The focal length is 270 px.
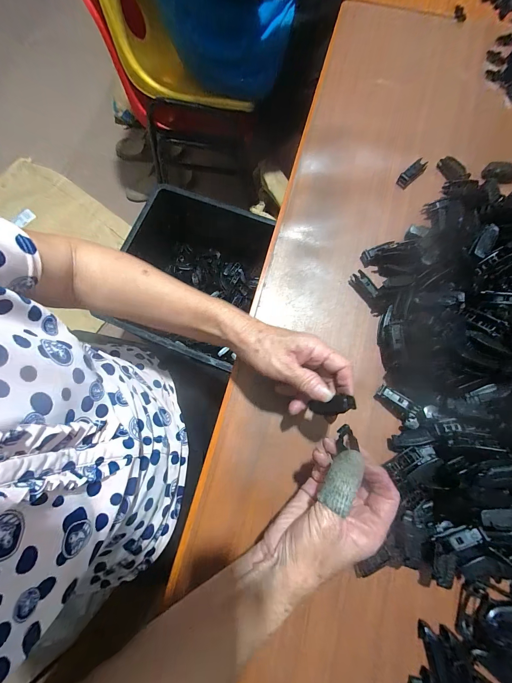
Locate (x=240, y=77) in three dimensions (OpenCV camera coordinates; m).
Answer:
(-0.037, -0.631, 0.653)

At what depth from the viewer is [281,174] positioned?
0.886 m

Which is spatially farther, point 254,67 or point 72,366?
point 254,67

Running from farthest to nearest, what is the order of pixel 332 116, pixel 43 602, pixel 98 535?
pixel 332 116 → pixel 98 535 → pixel 43 602

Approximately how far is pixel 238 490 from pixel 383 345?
0.253 m

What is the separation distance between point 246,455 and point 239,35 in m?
0.808

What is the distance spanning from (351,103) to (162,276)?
0.462 metres

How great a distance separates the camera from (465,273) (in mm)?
324

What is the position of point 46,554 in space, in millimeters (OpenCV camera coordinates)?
(-172, 174, 224)

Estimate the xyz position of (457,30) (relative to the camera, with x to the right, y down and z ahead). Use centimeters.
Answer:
(37.0, -56.9, 50.1)

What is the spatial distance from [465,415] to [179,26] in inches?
35.60

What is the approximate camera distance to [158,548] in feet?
1.286

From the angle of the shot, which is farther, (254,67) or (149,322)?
(254,67)

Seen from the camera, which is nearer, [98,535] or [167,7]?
[98,535]

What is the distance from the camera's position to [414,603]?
29.9 cm

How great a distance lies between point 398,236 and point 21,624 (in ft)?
1.852

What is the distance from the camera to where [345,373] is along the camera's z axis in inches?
10.46

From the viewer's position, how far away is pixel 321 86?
0.483m

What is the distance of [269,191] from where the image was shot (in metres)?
0.918

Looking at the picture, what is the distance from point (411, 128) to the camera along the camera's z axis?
1.429ft

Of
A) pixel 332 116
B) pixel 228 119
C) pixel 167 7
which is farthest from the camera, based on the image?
pixel 228 119

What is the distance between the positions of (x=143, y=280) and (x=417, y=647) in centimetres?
48.8

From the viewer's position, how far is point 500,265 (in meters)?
0.332
